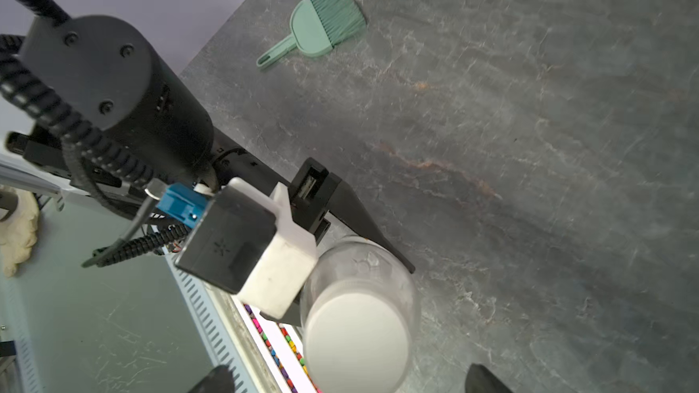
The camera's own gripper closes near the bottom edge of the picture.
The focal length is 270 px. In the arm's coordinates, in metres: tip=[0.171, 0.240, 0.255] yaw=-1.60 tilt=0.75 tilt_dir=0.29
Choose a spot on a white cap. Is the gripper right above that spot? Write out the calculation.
White cap: at (356, 341)
Spot straight below the gripper: (348, 383)
Error right in the image ≈ 0.005 m
Error up in the image ≈ 0.014 m
Image right, in the arm's axes = (cos(yaw), sin(yaw)) = (cos(-1.60), sin(-1.60)) = (-0.029, -1.000)
Image up, in the arm's axes = (-sin(yaw), cos(yaw)) = (1.000, -0.029)
Move = error right · image right + error up · image up = 0.005 · (-0.029, -1.000) + 0.014 · (1.000, -0.029) = (0.014, -0.005) m
Goal = tip + move = (0.171, 0.240) + (0.014, -0.005) = (0.185, 0.235) m
Length of the move = √(0.014² + (-0.005)²) = 0.015 m
Lined up (within 0.02 m)? 0.015 < 0.02, so yes
